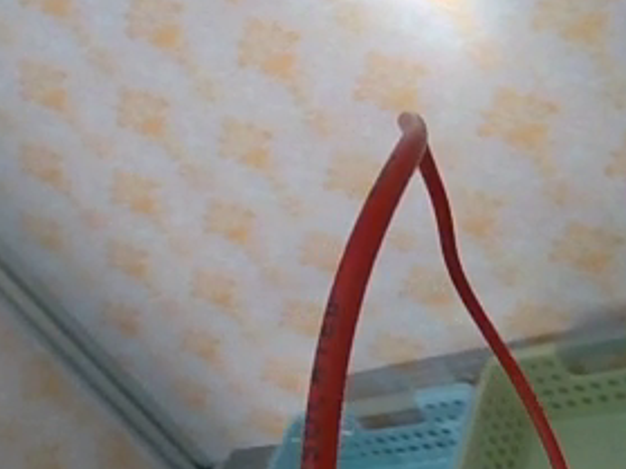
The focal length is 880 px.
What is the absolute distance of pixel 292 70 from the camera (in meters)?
0.664

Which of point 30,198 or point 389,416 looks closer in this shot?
point 389,416

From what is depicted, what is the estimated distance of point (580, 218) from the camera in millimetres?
658

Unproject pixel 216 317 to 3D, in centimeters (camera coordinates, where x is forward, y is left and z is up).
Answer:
(88.9, 9.7, -8.5)

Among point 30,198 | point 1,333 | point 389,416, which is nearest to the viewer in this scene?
point 389,416

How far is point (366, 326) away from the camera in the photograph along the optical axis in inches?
32.22

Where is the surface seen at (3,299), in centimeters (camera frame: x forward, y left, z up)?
(93.2, 32.8, -7.0)

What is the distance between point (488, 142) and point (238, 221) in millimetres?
247

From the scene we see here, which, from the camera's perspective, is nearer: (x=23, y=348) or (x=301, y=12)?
(x=301, y=12)

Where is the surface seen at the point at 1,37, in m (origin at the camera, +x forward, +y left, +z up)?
(0.742, 0.260, 0.164)

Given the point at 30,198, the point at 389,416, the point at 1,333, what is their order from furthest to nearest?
the point at 1,333 → the point at 30,198 → the point at 389,416

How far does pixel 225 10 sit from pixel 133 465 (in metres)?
0.587

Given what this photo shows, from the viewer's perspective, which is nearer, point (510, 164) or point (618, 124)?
point (618, 124)

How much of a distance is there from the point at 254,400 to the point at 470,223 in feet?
1.225

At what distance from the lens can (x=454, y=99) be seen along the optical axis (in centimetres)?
63.1

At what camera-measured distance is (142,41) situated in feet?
2.275

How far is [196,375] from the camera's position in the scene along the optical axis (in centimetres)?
96.8

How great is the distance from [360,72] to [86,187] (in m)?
0.317

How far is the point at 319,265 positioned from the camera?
789 millimetres

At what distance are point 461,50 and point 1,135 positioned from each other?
44.8 cm

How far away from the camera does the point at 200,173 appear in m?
0.766

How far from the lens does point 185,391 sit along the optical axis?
99.5cm

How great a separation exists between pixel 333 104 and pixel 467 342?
0.258m
